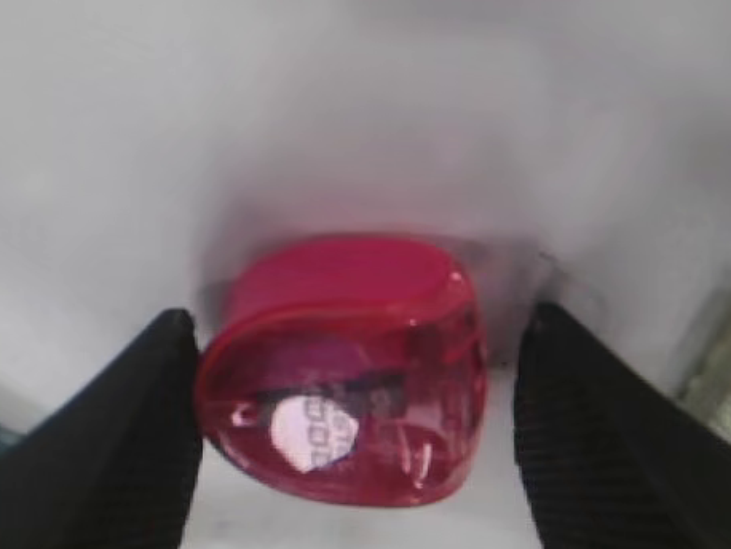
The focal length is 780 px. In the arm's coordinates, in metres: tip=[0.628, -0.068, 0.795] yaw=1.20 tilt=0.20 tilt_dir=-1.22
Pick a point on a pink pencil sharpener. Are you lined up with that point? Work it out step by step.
Pink pencil sharpener: at (345, 372)
Where the gripper would land: (354, 331)
Gap right in the image: about 0.001 m
Gap up in the image: about 0.005 m, after correcting for the viewing angle (in raw pixels, the point is below the landing spot)
Image right, in the arm's axes = (cos(yaw), sin(yaw)) = (cos(1.20), sin(1.20)) = (0.362, 0.932)
Image up, in the arm's axes = (-sin(yaw), cos(yaw)) = (-0.932, 0.362)
Move = gap right * image right + gap up * image up = 0.001 * (0.362, 0.932) + 0.005 * (-0.932, 0.362) = (-0.004, 0.003) m
Target = tip + move = (0.628, -0.068) + (-0.004, 0.003) = (0.624, -0.065) m
Distance to move = sqrt((-0.004)^2 + 0.003^2) = 0.005 m
Lined up (within 0.02 m)? 0.005 < 0.02, so yes
